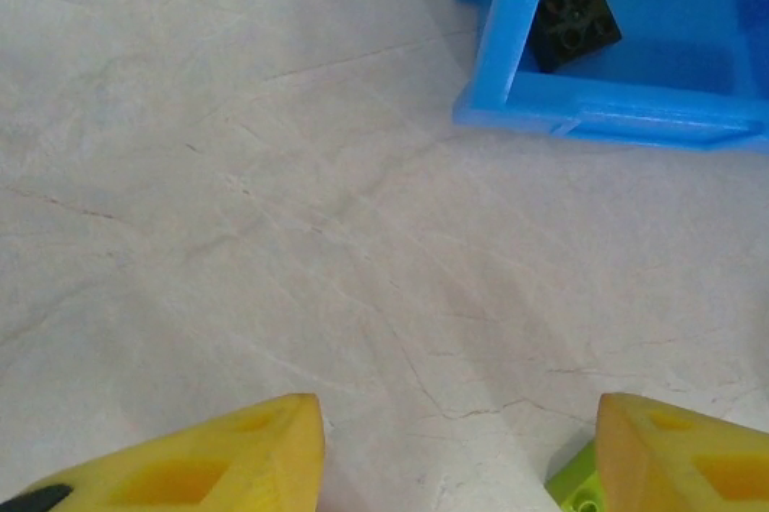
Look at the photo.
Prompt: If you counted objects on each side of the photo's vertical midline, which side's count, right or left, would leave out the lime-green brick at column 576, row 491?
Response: left

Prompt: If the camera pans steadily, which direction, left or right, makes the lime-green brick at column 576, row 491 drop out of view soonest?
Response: left

